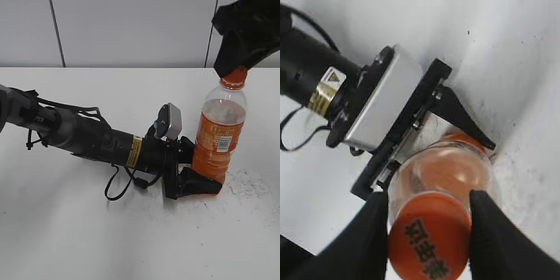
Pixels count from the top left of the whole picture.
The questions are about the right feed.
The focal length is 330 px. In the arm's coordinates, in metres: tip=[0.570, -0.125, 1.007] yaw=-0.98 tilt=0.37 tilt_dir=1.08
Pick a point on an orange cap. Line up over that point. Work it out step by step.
Orange cap: pixel (431, 248)
Going straight down, the gripper lands at: (430, 218)
Gap right in the image ≈ 0.004 m
Gap up in the image ≈ -0.003 m
Image right, in the arm's axes = (cos(yaw), sin(yaw)) = (cos(-0.98), sin(-0.98)) = (0.557, -0.830)
Image up, in the arm's axes = (-sin(yaw), cos(yaw)) = (0.830, 0.557)
Move = gap right · image right + gap up · image up = 0.004 · (0.557, -0.830) + (-0.003) · (0.830, 0.557) = (0.000, -0.005) m
Goal = tip + move = (0.570, -0.125) + (0.000, -0.005) = (0.570, -0.130) m
Distance to move = √(0.000² + (-0.005)²) = 0.005 m
Lined up to begin with (within 0.02 m)? 0.005 < 0.02, so yes
